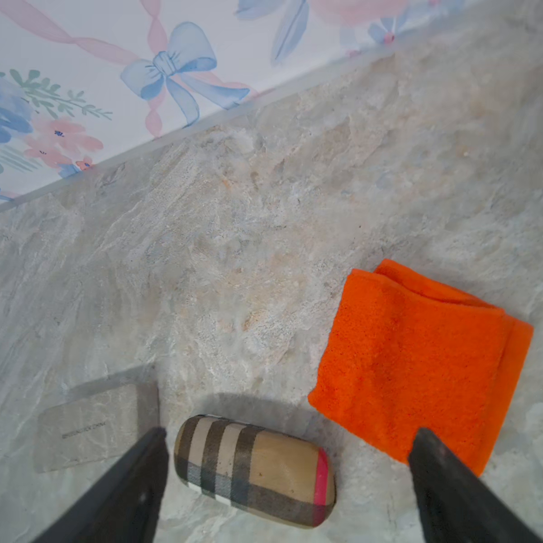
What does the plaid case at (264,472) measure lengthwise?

Roughly 6.3 in at its longest.

